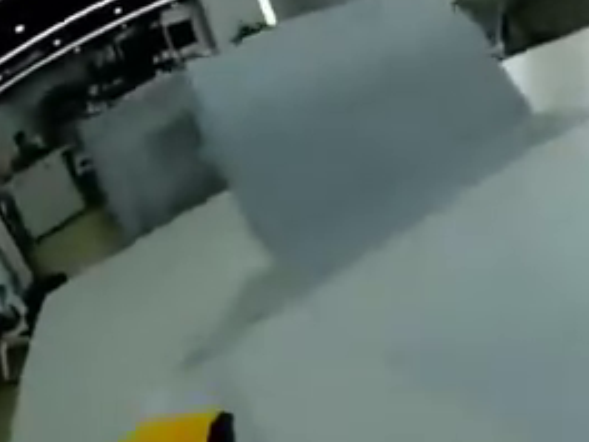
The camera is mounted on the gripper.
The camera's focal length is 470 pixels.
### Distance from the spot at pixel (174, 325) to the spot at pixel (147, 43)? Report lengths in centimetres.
556.0

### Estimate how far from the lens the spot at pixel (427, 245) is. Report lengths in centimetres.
23.1

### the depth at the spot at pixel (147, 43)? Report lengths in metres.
5.355

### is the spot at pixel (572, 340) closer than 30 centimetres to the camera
Yes.

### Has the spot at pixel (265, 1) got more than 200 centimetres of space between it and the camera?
Yes.

